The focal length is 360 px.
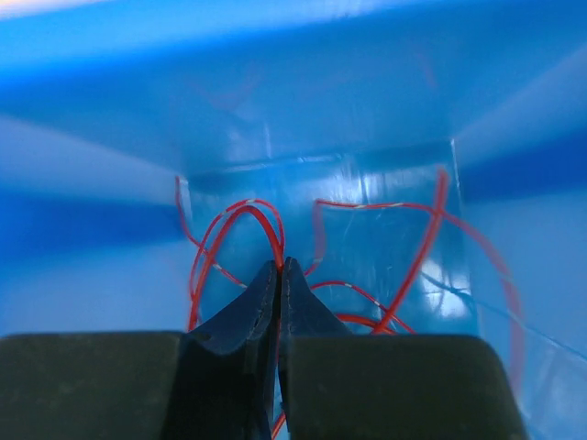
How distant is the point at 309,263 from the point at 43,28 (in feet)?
0.432

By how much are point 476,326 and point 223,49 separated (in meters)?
0.161

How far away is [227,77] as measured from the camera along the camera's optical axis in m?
0.085

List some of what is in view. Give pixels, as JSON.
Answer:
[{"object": "red cable", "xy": [246, 209]}]

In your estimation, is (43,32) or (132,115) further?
(132,115)

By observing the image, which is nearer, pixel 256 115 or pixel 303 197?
pixel 256 115

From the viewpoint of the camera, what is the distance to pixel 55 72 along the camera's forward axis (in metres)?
0.073

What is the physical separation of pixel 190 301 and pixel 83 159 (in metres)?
0.086

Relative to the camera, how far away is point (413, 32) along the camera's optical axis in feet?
0.245

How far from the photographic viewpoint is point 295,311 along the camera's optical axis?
91mm

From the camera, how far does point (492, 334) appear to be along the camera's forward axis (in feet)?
0.539

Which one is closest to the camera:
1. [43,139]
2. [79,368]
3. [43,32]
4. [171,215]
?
[79,368]

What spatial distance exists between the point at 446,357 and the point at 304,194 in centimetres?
14.3

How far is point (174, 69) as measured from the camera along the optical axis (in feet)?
0.256

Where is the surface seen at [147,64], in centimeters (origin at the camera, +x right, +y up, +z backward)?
(-3.1, 3.3, -7.5)

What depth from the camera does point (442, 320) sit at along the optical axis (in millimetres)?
169

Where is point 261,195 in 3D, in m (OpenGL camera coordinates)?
(-0.016, 0.013, -0.175)

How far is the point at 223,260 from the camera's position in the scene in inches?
6.93
